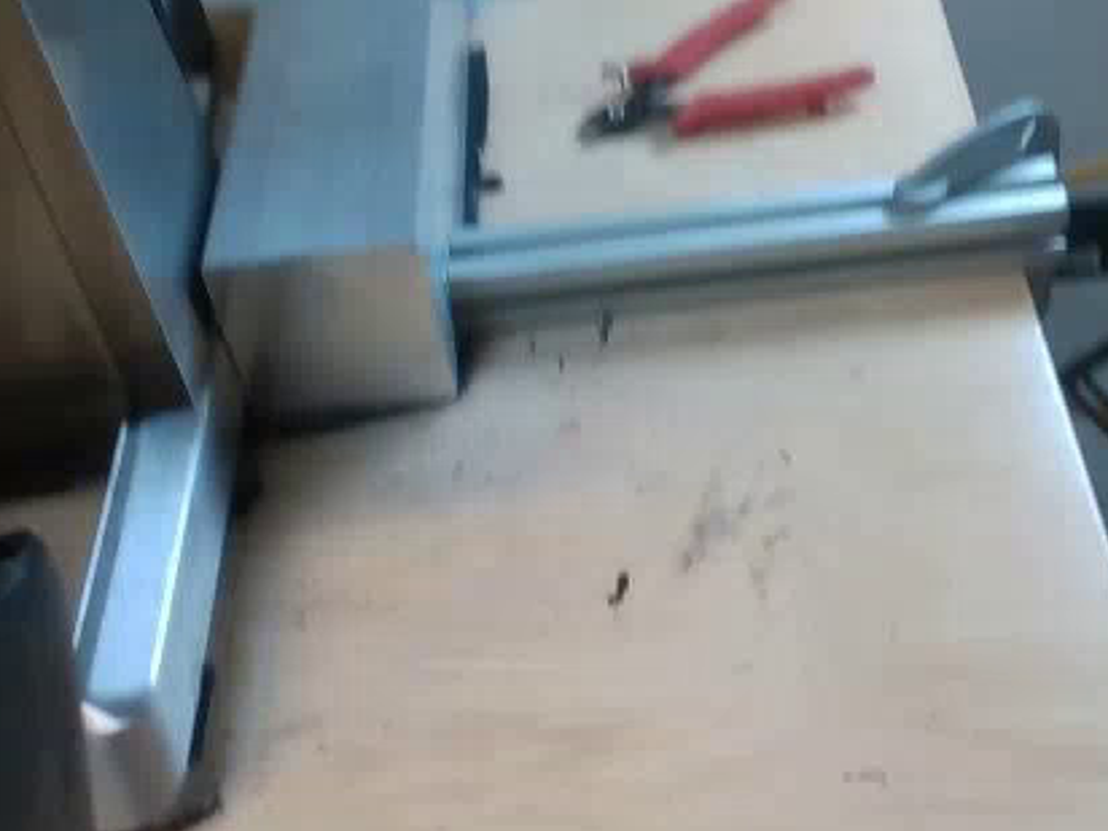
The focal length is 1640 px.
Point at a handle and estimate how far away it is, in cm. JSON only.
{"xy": [727, 108], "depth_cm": 73.2}
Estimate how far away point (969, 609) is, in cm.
53.0
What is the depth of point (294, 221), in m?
0.592
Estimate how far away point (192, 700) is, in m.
0.517
